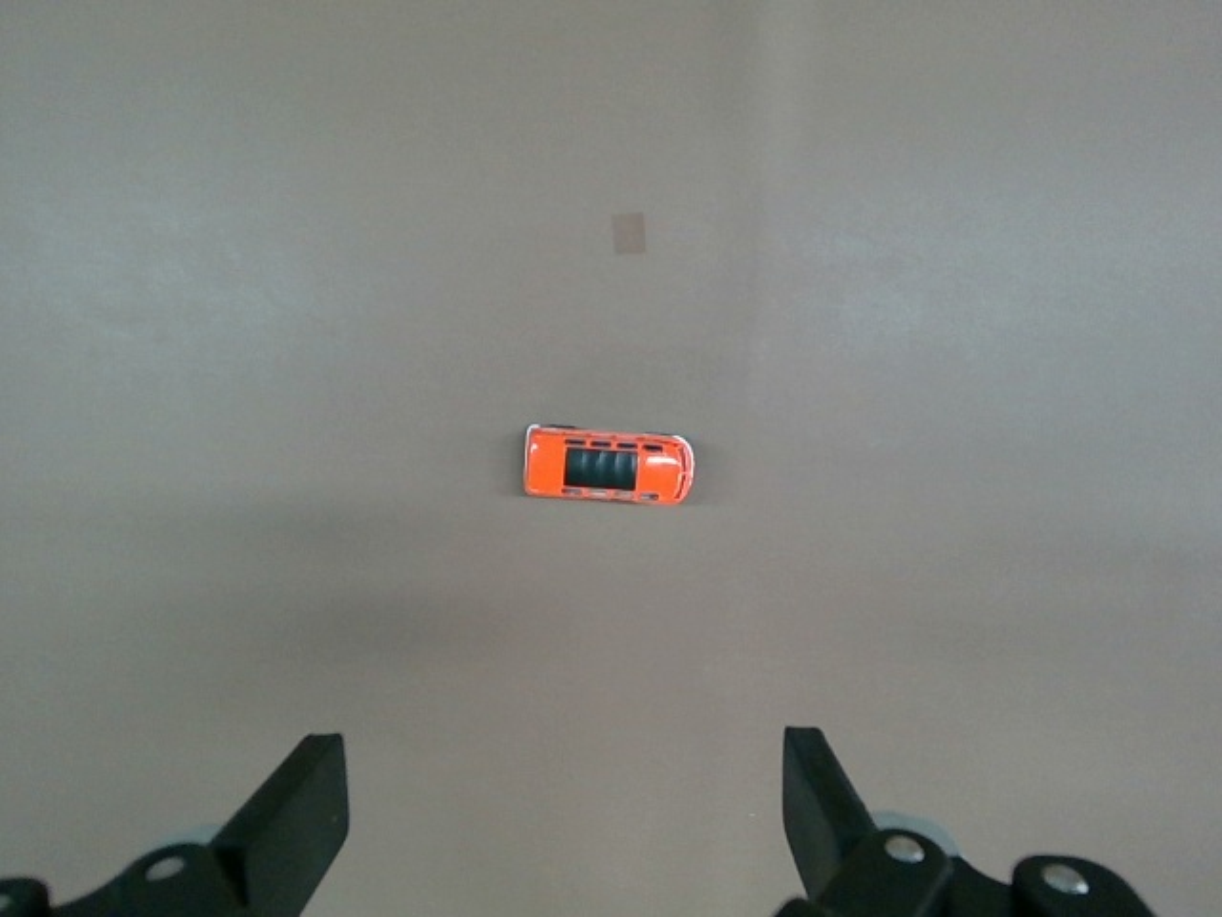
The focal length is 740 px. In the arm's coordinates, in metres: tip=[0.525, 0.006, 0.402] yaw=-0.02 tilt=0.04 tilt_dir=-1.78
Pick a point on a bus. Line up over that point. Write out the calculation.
Bus: pixel (608, 465)
Spot straight below the gripper: (606, 492)
Gap right in the image ≈ 0.002 m
Gap up in the image ≈ 0.019 m
Image right, in the arm's axes = (cos(yaw), sin(yaw)) = (cos(-0.02), sin(-0.02)) = (1.000, -0.020)
Image up, in the arm's axes = (-sin(yaw), cos(yaw)) = (0.020, 1.000)
Move = gap right · image right + gap up · image up = 0.002 · (1.000, -0.020) + 0.019 · (0.020, 1.000) = (0.002, 0.019) m
Goal = tip + move = (0.525, 0.006) + (0.002, 0.019) = (0.527, 0.025) m
Length of the move = √(0.002² + 0.019²) = 0.019 m
Lined up already (within 0.02 m)? 0.019 < 0.02, so yes
